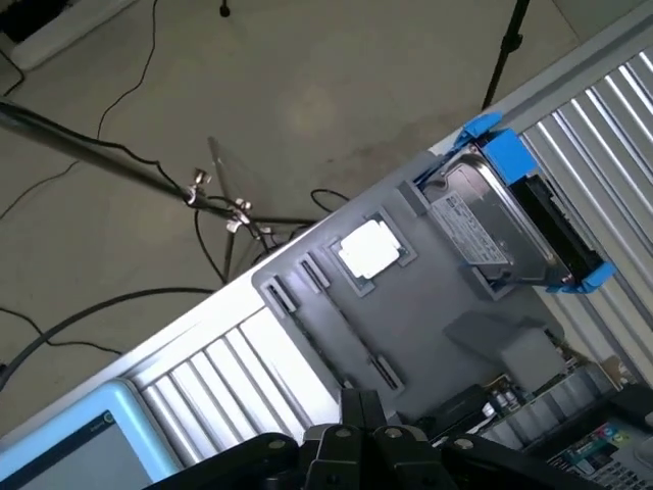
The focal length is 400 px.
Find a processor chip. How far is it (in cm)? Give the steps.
Position in the image: (369, 248)
Edges: (347, 266), (391, 233)
Span in pixels = sqrt((391 - 347)^2 + (266 - 233)^2) = 55 px
True span: about 5.0 cm
Distance = focal length * true span / span in pixels = 400 * 5.0 / 55 = 36.4 cm
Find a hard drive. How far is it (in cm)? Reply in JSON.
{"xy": [500, 218], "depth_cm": 24.2}
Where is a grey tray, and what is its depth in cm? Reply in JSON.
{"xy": [428, 327], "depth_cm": 36.6}
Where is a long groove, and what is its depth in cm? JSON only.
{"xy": [350, 327], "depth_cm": 36.1}
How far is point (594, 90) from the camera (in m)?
0.38
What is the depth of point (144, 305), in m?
1.22
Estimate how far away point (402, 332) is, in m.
0.36
